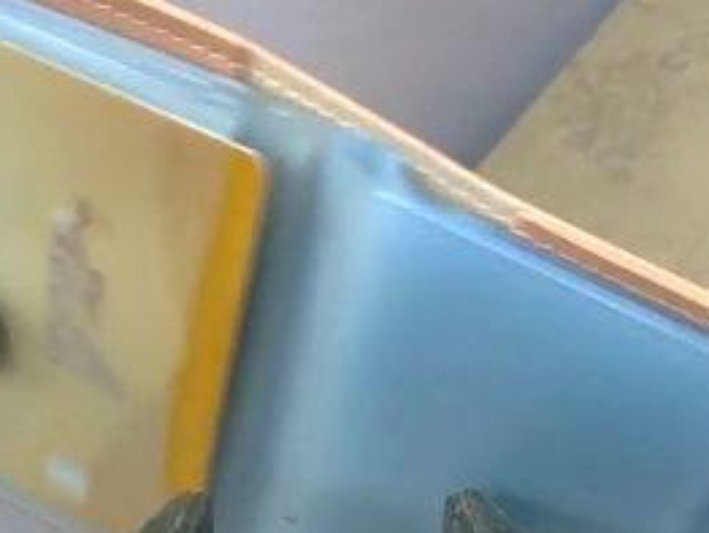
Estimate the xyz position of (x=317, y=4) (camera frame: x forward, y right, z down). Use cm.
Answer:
(70.7, -2.4, -16.6)

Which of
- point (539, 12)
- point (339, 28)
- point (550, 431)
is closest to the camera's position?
point (550, 431)

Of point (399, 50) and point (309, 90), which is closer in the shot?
point (309, 90)

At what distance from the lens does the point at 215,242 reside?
0.147 meters

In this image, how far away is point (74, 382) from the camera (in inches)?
6.72

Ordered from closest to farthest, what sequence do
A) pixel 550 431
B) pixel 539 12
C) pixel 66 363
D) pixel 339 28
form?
pixel 550 431
pixel 66 363
pixel 339 28
pixel 539 12

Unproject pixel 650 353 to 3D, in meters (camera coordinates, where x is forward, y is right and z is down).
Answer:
(0.122, 0.034, 0.010)

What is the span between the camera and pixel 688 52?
0.733 metres

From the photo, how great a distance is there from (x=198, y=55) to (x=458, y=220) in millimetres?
40

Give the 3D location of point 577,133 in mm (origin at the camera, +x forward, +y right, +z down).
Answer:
(745, 152, -88)

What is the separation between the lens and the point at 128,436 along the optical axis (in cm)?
17.0

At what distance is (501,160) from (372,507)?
638mm

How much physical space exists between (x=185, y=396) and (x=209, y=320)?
1.5 centimetres

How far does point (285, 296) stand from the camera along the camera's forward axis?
5.80 inches

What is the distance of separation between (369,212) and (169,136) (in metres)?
0.030

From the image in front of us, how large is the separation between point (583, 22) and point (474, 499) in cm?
75.2

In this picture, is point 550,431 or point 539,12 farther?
point 539,12

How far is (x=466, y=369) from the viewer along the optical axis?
134 mm

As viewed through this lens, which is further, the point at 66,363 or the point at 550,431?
the point at 66,363

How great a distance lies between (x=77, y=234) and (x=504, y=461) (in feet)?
0.231

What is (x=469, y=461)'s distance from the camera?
139 mm

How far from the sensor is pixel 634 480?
0.422 feet

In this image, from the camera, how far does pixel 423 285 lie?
0.133 metres
